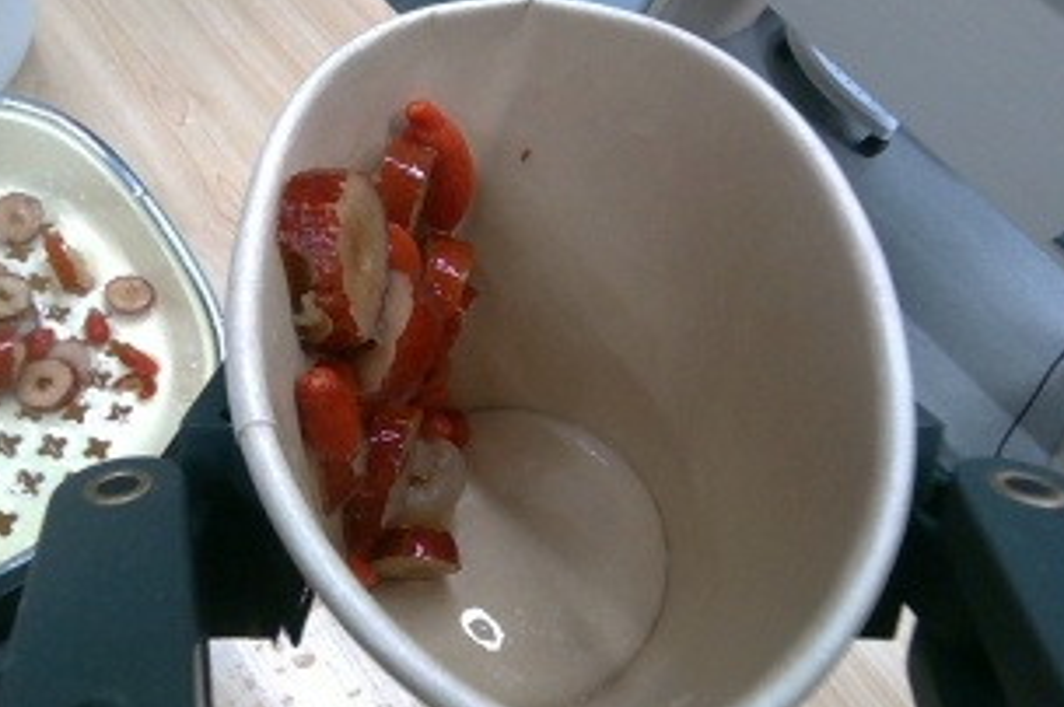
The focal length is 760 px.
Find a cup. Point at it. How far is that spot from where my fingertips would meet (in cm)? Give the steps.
Where the fingertips would meet: pixel (520, 341), depth ~ 11.2 cm
Cup: pixel (628, 334), depth ~ 14.3 cm
Ahead = object depth - fingertip depth = 14.3 - 11.2 = 3.1 cm
Right of the fingertips ~ 2.3 cm
Down from the fingertips ~ 0.0 cm
Distance = sqrt(ahead**2 + right**2 + down**2) = sqrt(3.1**2 + 2.3**2 + 0.0**2) = 3.9 cm
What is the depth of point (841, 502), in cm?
7.6
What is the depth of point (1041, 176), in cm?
116.3
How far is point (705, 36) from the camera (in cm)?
179.2
